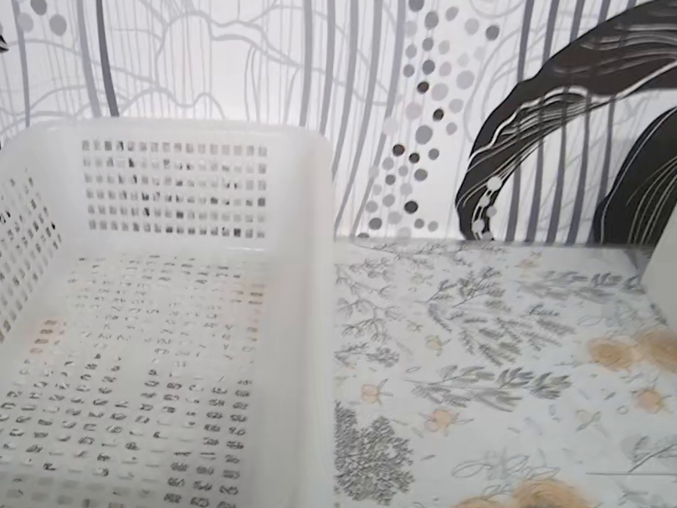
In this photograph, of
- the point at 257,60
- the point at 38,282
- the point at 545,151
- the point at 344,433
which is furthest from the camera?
the point at 545,151

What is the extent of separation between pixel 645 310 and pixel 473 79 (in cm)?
20.4

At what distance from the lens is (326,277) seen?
31.3 cm

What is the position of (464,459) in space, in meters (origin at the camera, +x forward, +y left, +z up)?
(0.361, -0.068, -0.112)

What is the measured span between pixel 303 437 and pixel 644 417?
256mm

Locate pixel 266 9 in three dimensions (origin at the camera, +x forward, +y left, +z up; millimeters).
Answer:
(443, 59, 182)

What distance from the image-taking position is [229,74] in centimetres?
47.0

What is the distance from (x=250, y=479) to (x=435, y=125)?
1.039ft

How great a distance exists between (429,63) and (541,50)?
0.268ft

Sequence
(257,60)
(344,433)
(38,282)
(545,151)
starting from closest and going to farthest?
(344,433)
(38,282)
(257,60)
(545,151)

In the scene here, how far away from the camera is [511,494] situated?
35.0 centimetres

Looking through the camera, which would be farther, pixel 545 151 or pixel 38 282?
pixel 545 151

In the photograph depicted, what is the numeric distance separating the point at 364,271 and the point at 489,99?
167 mm

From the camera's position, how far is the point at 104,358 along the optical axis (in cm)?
37.5

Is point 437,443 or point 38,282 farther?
point 38,282

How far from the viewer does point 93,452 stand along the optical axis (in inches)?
12.70

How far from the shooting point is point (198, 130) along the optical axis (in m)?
0.45

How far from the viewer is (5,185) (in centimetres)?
38.1

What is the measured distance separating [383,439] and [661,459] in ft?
0.51

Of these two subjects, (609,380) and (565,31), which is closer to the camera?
(609,380)

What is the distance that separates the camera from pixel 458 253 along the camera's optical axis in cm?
50.8

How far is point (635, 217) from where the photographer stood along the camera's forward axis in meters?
0.57

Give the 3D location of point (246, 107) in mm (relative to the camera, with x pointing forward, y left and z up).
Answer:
(487, 83, 120)
